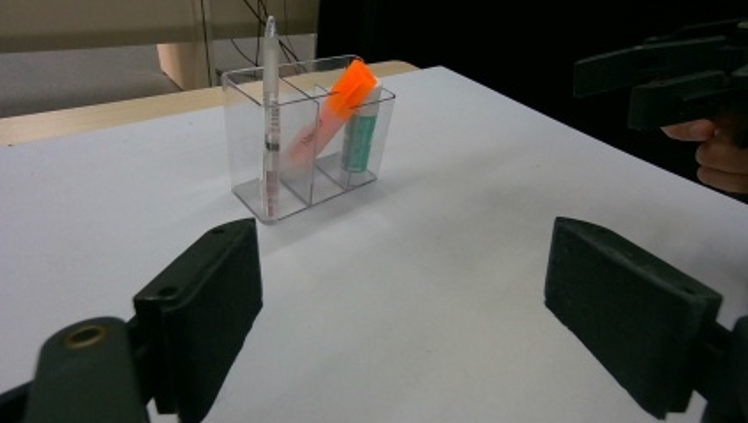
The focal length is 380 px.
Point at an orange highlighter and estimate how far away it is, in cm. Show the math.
Pixel: (357, 81)
Edge pixels: (292, 167), (368, 67)
Span in pixels = √((368 − 292)² + (167 − 67)²) = 126 px
True span ≈ 9.4 cm
Distance from the camera = focal length × true span / span in pixels = 380 × 9.4 / 126 = 28.3 cm
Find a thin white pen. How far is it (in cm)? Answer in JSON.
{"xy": [270, 46], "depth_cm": 27.9}
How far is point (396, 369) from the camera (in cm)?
22.9
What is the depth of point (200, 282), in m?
0.069
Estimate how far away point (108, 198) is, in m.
0.301
